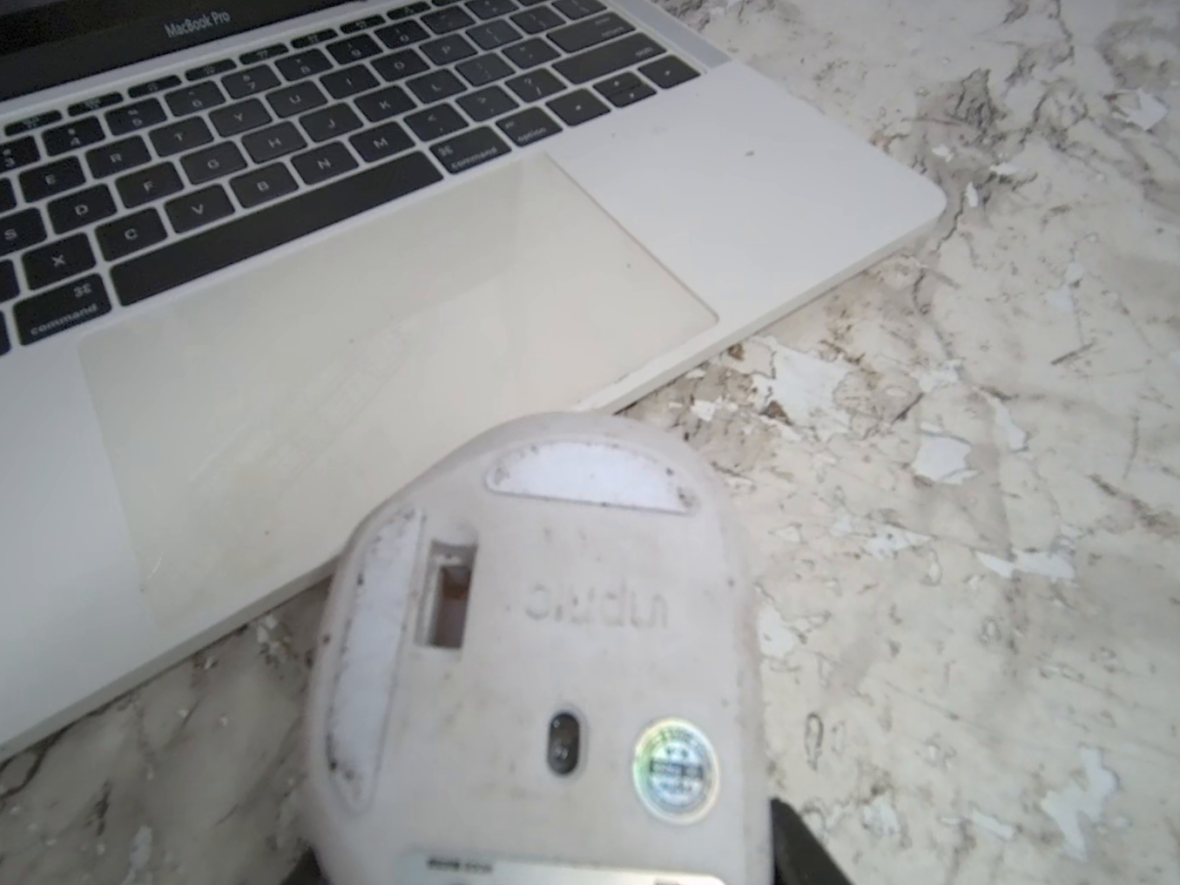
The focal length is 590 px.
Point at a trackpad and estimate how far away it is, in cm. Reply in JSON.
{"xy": [308, 381], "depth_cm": 14.2}
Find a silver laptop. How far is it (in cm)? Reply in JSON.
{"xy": [158, 242], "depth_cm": 16.5}
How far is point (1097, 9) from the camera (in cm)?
24.9
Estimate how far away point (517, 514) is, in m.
0.08
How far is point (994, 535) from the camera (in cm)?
13.1
